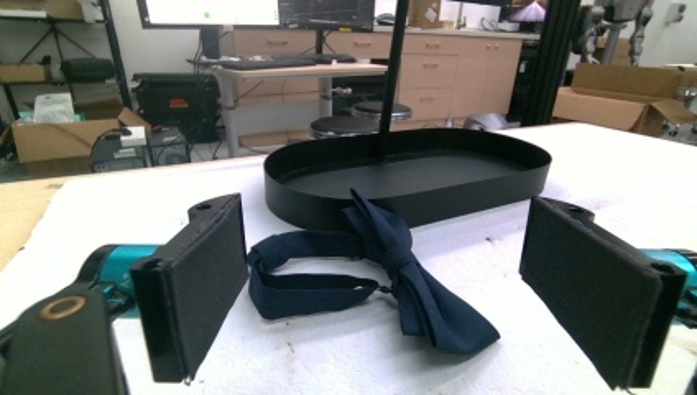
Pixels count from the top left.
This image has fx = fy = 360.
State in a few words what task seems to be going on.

picking up a bow tie

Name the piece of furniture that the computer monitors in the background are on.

a desk

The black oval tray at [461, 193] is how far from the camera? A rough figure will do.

The camera sees the black oval tray at [461, 193] at a depth of 0.29 m.

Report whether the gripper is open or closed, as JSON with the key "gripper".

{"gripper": "open"}

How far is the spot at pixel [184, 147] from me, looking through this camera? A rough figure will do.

In this image, the depth of the spot at pixel [184, 147] is roughly 1.55 m.

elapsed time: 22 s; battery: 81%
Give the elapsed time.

22 s

